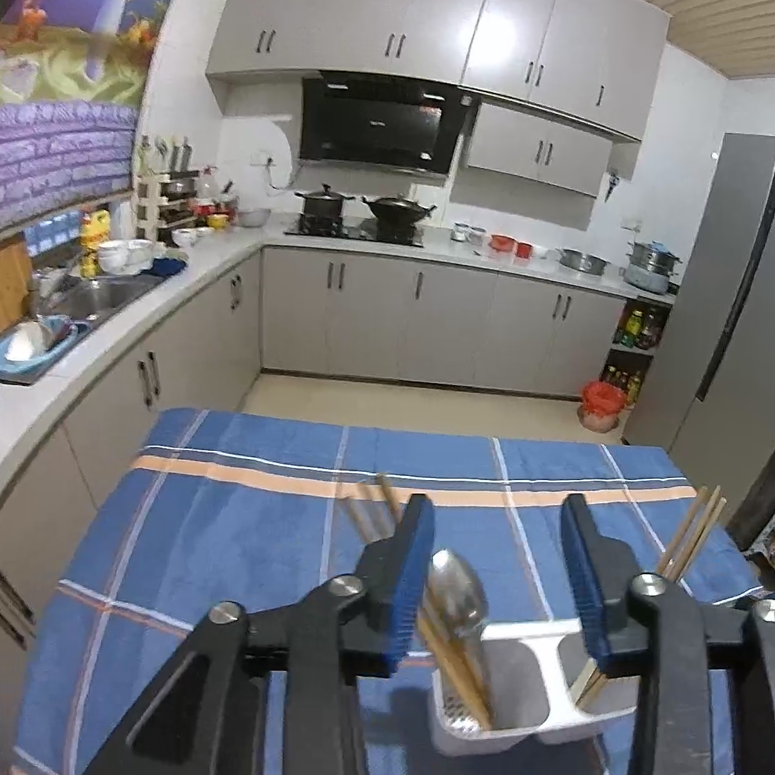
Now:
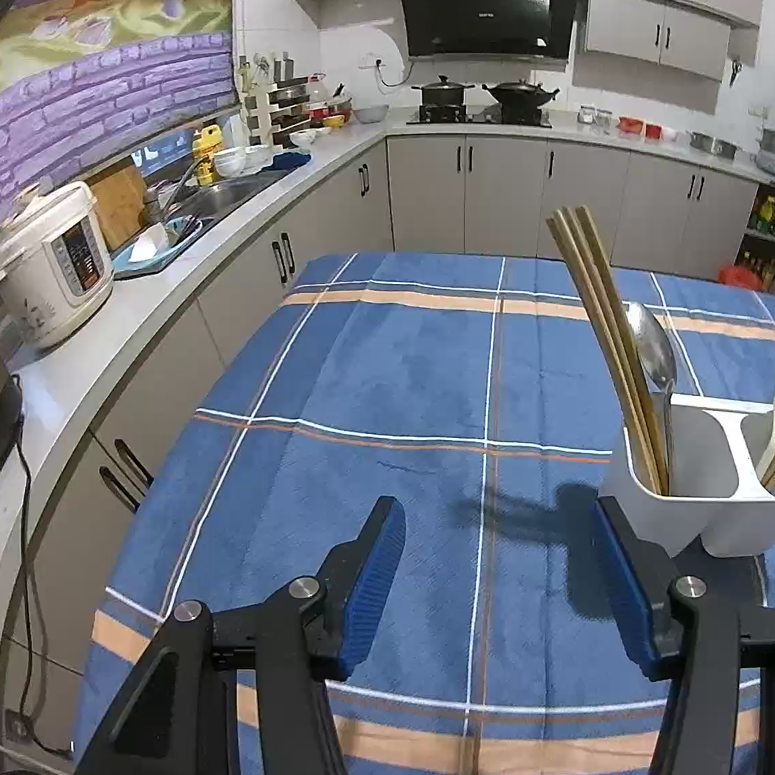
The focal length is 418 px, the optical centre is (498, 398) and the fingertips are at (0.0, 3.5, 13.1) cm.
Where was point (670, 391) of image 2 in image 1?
[482, 625]
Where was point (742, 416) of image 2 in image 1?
[559, 639]
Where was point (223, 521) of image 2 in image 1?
[99, 705]
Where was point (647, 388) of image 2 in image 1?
[455, 634]
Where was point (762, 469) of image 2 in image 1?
[579, 687]
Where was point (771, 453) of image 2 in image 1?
[589, 669]
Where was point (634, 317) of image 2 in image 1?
[439, 565]
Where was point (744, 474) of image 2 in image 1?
[556, 700]
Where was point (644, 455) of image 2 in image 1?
[458, 689]
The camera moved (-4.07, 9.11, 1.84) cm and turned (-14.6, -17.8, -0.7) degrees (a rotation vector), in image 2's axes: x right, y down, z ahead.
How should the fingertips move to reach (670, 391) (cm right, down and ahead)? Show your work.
In image 1: (482, 625)
Lens distortion: too large to triangulate
Depth ≈ 24.5 cm
Right of the camera ≈ 10.7 cm
Down from the camera ≈ -0.4 cm
From the fingertips = (right, down, depth) - fingertips = (10.7, -0.4, 24.5) - (0.0, 3.5, 13.1) = (10.7, -3.9, 11.4) cm
Between the fingers? no
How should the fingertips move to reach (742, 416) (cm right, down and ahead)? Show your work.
In image 1: (559, 639)
Lens distortion: too large to triangulate
Depth ≈ 24.6 cm
Right of the camera ≈ 16.3 cm
Down from the camera ≈ 1.2 cm
From the fingertips = (right, down, depth) - fingertips = (16.3, 1.2, 24.6) - (0.0, 3.5, 13.1) = (16.3, -2.3, 11.5) cm
Between the fingers? no
